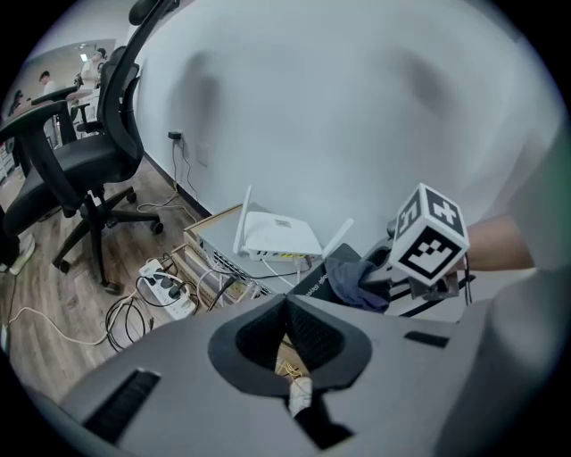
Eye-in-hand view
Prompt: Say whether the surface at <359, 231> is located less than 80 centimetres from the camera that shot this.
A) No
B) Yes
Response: B

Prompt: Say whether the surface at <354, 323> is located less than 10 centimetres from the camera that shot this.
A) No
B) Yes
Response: B

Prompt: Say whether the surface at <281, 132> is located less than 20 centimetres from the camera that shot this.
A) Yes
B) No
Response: B

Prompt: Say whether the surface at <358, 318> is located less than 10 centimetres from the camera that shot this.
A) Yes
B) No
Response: A

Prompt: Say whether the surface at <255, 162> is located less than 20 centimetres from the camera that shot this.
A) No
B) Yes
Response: A

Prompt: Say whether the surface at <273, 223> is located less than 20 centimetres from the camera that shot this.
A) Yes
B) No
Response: B

